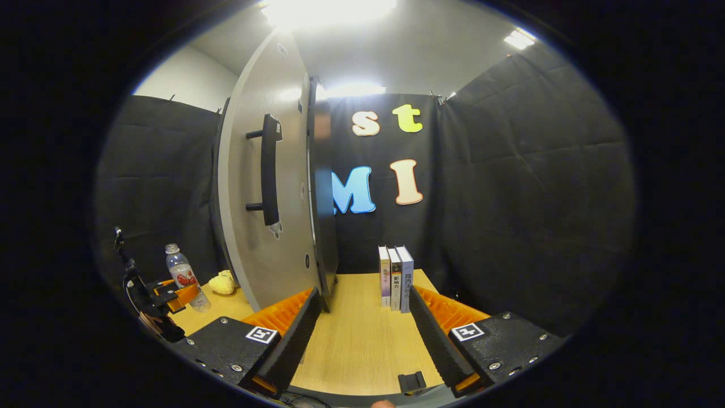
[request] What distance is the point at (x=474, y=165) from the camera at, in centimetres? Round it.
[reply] Roughly 75cm.
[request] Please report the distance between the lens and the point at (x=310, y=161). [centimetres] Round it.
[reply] Roughly 45cm.
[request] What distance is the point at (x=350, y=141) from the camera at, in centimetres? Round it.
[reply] Roughly 101cm.
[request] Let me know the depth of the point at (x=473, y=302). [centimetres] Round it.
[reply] Roughly 64cm.
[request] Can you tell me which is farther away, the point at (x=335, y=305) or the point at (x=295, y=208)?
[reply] The point at (x=335, y=305).
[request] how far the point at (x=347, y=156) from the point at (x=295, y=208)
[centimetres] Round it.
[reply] Roughly 74cm.
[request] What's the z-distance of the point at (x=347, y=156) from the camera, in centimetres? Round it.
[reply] Roughly 100cm.
